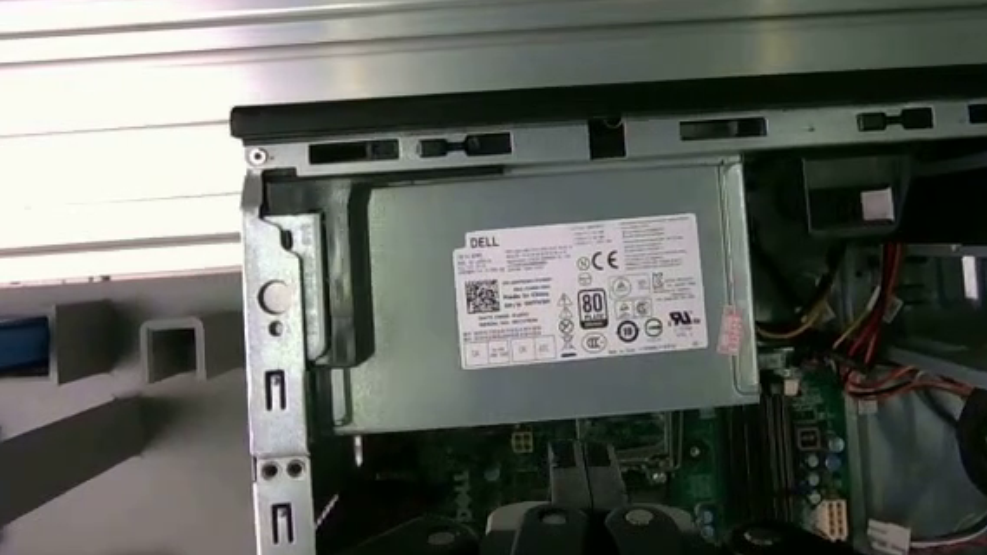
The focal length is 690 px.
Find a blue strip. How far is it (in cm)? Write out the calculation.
Pixel: (9, 342)
Edge pixels: (14, 321), (18, 374)
Apparent size = √((18 - 14)² + (374 - 321)²) = 53 px
True size ≈ 2.4 cm
Depth = focal length × true size / apparent size = 690 × 2.4 / 53 = 31.2 cm
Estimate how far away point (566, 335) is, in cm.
21.4
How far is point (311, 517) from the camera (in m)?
0.194
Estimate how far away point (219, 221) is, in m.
0.370
